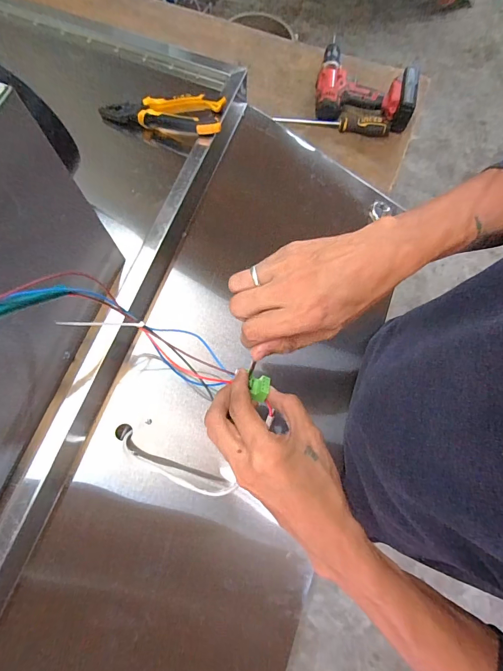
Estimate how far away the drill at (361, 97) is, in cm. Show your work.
Opposite edges: (316, 79), (414, 111)
Actual size across the view ≈ 22.2 cm
Size in the image = sqrt((414 - 316)^2 + (111 - 79)^2) = 103 px
Focal length ≈ 360 px
Distance from the camera = focal length * actual size / size in the image = 360 * 22.2 / 103 = 77.6 cm
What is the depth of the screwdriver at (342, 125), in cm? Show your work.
Opposite edges: (273, 118), (389, 127)
Actual size across the view ≈ 25.4 cm
Size in the image = sqrt((389 - 273)^2 + (127 - 118)^2) = 116 px
Distance from the camera = focal length * actual size / size in the image = 360 * 25.4 / 116 = 78.8 cm
